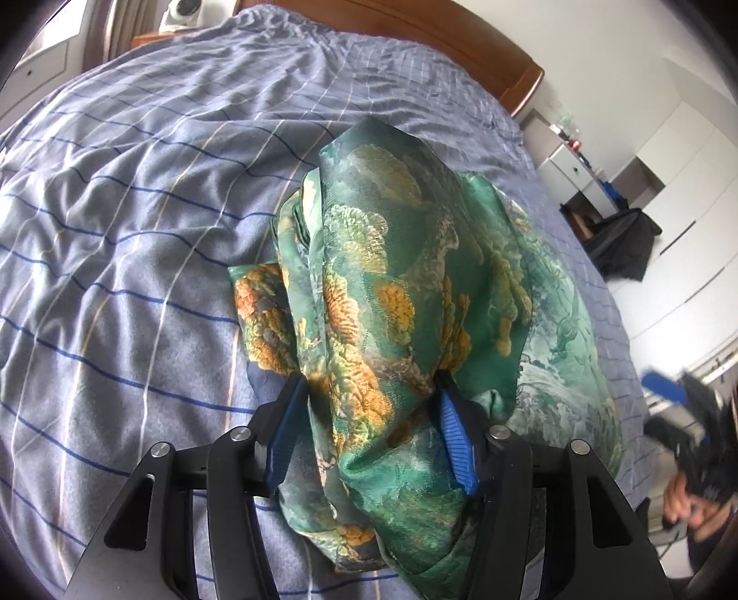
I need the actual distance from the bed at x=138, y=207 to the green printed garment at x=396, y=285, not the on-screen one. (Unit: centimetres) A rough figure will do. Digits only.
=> 20
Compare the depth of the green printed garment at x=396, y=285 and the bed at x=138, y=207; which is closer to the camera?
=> green printed garment
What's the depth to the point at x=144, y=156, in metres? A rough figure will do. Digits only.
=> 0.17
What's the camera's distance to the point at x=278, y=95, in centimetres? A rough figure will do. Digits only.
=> 36
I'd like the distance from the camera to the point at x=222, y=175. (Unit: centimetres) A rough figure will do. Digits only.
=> 19
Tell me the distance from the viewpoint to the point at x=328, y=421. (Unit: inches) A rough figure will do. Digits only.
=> 4
